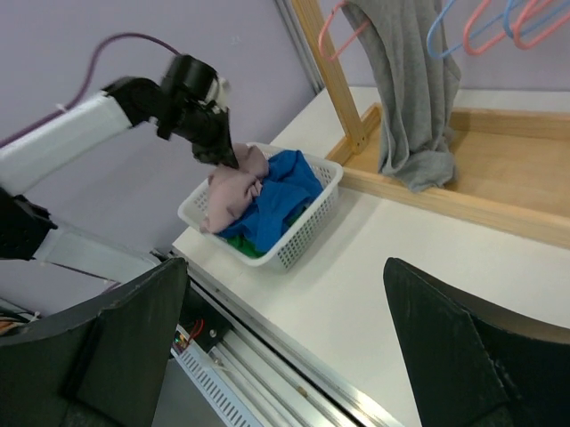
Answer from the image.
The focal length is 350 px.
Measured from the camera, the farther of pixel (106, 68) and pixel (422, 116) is pixel (106, 68).
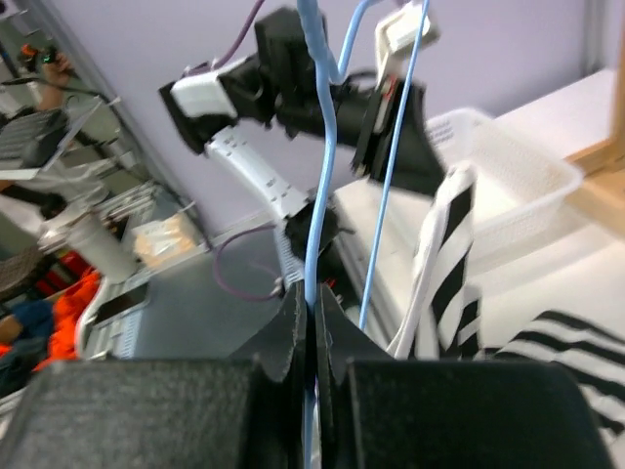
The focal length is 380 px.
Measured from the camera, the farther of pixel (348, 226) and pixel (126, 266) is pixel (126, 266).
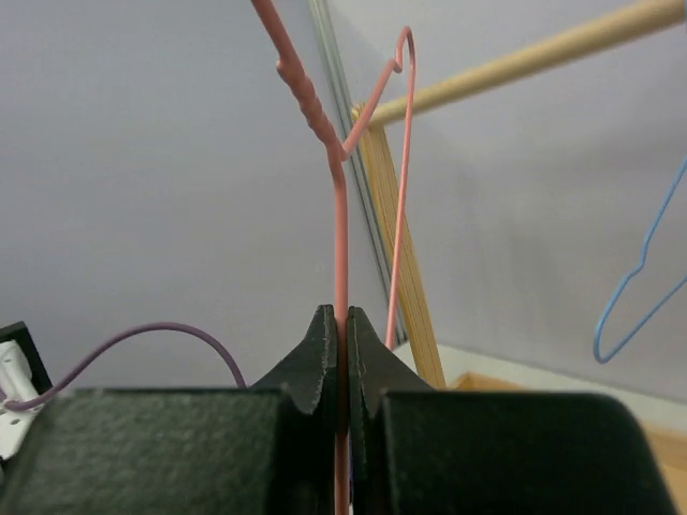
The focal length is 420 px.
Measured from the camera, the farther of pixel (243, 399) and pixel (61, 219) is pixel (61, 219).
